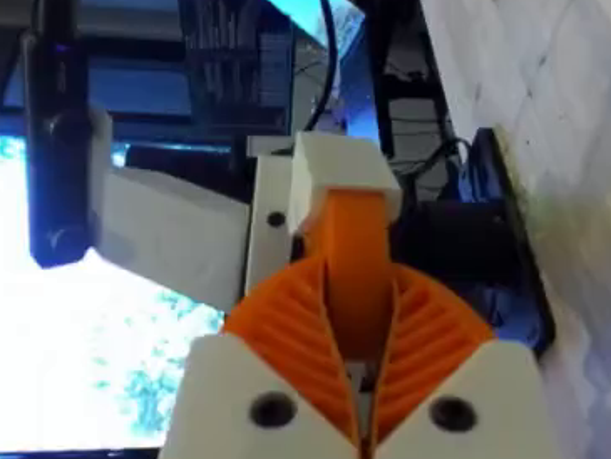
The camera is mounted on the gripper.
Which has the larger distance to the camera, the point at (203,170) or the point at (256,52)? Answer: the point at (256,52)
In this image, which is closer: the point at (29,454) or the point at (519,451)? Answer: the point at (519,451)
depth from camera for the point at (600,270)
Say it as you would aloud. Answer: thirty-four centimetres
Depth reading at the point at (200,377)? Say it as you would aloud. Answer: fifteen centimetres
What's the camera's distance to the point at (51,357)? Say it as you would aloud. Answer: two hundred fifty-two centimetres
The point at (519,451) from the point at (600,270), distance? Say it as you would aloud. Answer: twenty-four centimetres
